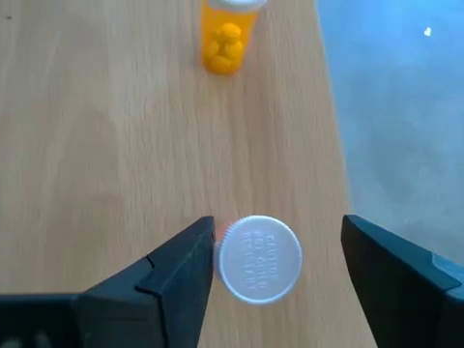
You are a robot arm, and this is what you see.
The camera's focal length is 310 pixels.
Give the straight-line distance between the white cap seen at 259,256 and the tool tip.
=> 0.8 inches
